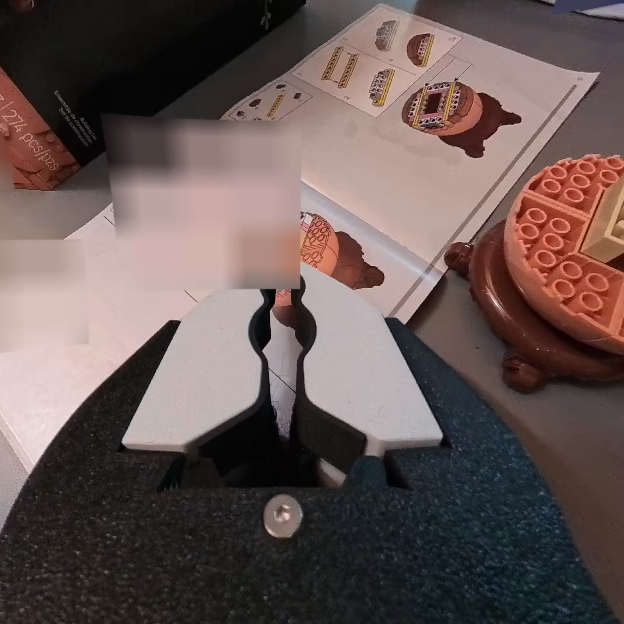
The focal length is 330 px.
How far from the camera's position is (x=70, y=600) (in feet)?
0.139

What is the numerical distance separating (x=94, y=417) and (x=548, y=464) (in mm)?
165

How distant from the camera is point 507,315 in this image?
140mm

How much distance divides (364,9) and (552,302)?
0.297 metres

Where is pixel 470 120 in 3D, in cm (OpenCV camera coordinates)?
(10.2, -12.8, 21.7)

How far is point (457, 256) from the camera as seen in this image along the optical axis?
0.166 meters

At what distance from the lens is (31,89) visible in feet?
0.488

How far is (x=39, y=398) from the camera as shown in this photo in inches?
5.71

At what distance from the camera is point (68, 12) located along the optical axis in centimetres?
14.2

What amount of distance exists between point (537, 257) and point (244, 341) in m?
0.105

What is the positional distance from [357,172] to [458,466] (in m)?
0.177

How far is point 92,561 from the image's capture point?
4.6 cm

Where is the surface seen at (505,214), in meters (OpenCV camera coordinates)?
(0.107, -0.057, 0.191)

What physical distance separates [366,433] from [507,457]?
0.025 m

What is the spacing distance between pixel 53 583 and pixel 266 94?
0.863 ft

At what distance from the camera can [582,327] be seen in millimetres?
113

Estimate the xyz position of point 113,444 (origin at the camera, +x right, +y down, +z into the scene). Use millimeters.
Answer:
(-39, 25, 63)

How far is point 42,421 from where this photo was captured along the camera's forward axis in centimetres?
14.1
